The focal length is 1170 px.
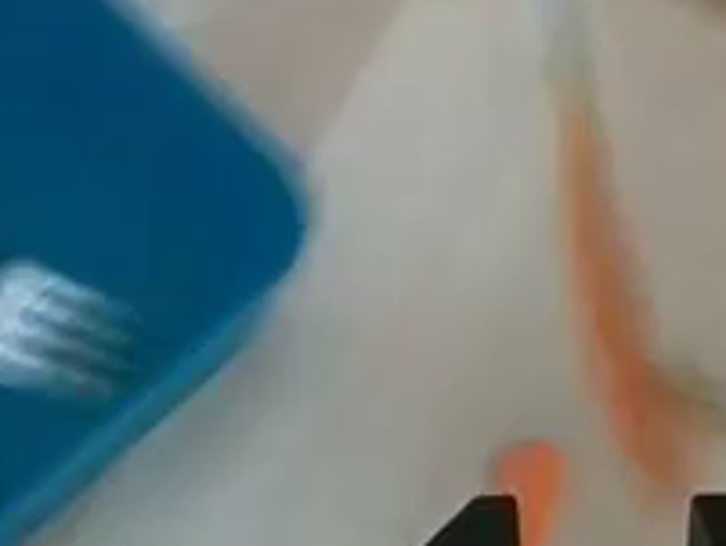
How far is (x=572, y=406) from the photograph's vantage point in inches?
12.56

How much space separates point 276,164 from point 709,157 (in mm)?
154

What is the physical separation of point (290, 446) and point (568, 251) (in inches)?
3.85

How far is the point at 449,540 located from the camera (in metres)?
0.089

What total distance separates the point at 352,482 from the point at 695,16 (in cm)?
18.4

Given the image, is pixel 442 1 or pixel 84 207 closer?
pixel 84 207

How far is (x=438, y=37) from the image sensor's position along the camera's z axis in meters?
0.354

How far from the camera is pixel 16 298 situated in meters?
0.311

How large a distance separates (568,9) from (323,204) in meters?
0.102

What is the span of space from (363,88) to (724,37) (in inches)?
4.64

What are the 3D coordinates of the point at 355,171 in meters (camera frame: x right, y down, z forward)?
(-0.001, -0.028, 0.336)

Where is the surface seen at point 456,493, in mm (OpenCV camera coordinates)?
(26, 59, 307)

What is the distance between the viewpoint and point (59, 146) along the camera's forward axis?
1.076ft

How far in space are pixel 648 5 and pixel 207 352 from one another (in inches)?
7.58

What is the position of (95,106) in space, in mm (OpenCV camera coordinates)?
(-71, -44, 328)

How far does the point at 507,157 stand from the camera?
0.343 metres

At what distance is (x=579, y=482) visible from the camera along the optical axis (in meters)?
0.312

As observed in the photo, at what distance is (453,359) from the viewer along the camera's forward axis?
0.320 m

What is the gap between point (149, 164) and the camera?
1.070 ft
